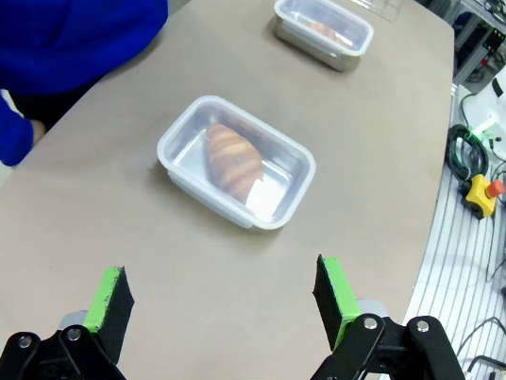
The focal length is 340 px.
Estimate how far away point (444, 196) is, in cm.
68.1
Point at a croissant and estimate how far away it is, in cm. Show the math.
Pixel: (235, 161)
Opposite edges: (206, 145), (257, 180)
Size in pixels = sqrt((257 - 206)^2 + (180 - 145)^2) = 62 px
Actual size: about 8.6 cm
Depth = focal length * actual size / size in pixels = 340 * 8.6 / 62 = 47.2 cm
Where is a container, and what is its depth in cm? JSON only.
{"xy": [191, 151], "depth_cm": 49.7}
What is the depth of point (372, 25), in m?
0.714
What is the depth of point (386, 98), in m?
0.604
